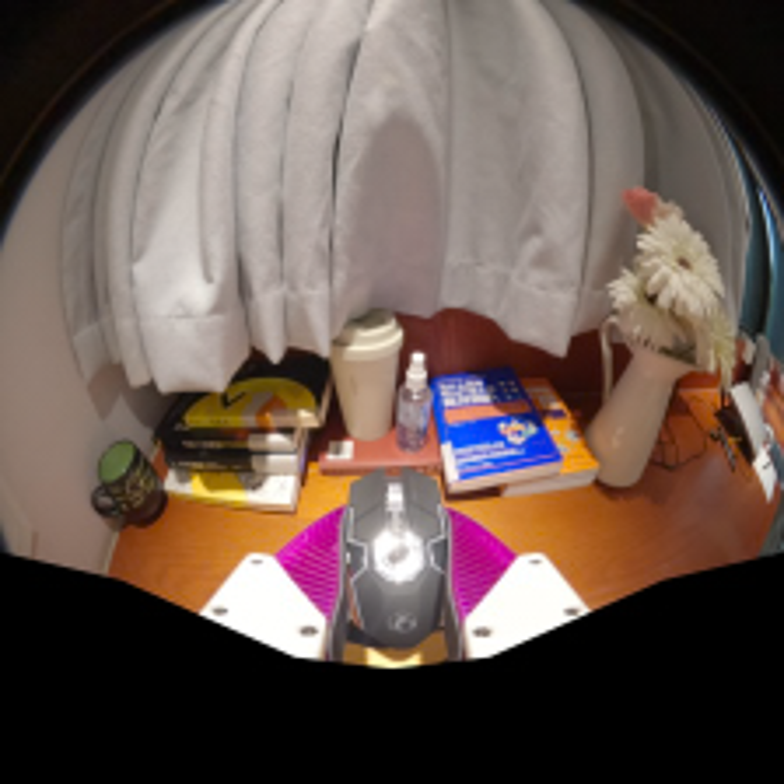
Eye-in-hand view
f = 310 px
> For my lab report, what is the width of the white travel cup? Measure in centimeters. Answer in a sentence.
The width across the white travel cup works out to 7.4 cm.
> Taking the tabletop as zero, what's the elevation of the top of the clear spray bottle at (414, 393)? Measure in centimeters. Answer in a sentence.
Measured up from the tabletop, the highest point of the clear spray bottle at (414, 393) is at 15.7 cm.
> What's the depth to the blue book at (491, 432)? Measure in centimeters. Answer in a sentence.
Relative to the camera, the blue book at (491, 432) sits at a depth of 38.9 cm.
